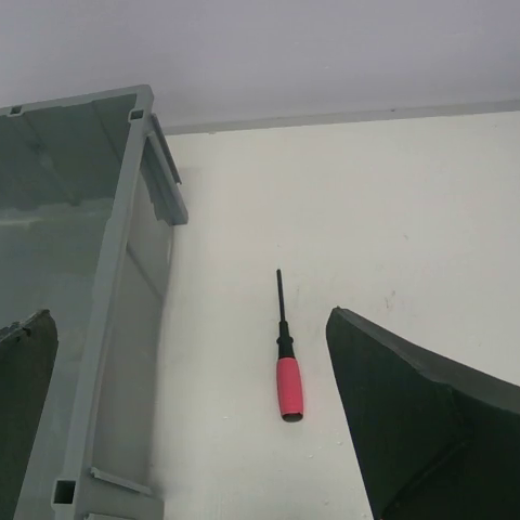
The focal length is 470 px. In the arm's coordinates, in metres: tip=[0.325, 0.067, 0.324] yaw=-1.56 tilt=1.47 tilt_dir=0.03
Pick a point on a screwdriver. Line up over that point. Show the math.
Screwdriver: pixel (286, 365)
Going straight down, the gripper lands at: (275, 478)
Offset right in the picture ≈ 0.020 m
Offset up in the picture ≈ 0.093 m
Picture right, in the arm's axes = (cos(yaw), sin(yaw)) = (cos(-1.56), sin(-1.56)) = (0.011, -1.000)
Picture up, in the arm's axes = (-sin(yaw), cos(yaw)) = (1.000, 0.011)
Move = offset right × picture right + offset up × picture up = 0.020 × (0.011, -1.000) + 0.093 × (1.000, 0.011) = (0.093, -0.019) m
Goal = tip + move = (0.325, 0.067) + (0.093, -0.019) = (0.418, 0.048) m
Length of the move = √(0.093² + (-0.019)²) = 0.095 m
Lined up before moving (within 0.02 m)? 0.095 ≥ 0.02, so no
